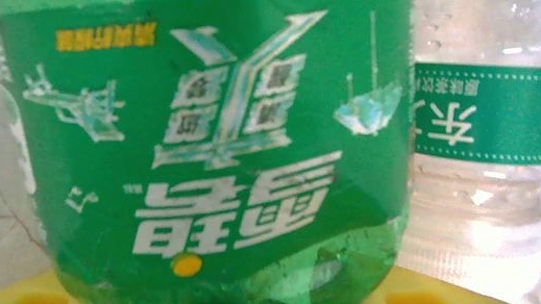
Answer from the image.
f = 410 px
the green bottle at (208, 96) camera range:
4 cm
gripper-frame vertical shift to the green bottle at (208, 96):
up 6 cm
